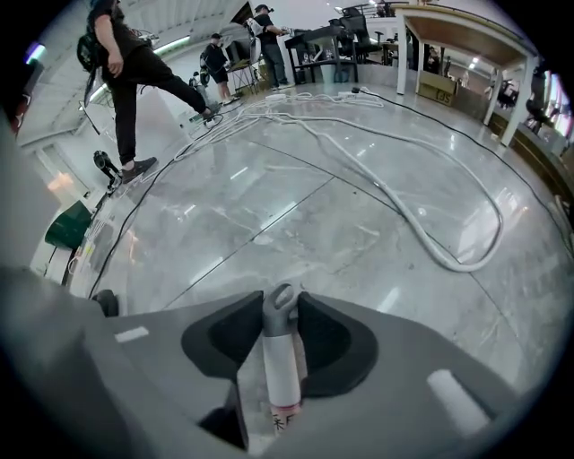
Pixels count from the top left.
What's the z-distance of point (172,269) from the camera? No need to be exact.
Roughly 6 inches from the viewpoint.
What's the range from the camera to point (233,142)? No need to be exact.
Depth: 15 inches.
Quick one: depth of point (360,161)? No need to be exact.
It's about 8 inches away.
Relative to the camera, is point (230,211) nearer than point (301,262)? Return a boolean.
False
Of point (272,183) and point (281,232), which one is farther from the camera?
Point (272,183), I'd say.
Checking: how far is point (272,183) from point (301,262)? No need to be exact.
The distance is about 5 inches.
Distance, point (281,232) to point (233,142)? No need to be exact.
About 15 inches apart.
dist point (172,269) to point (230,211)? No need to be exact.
Estimated: 5 inches.
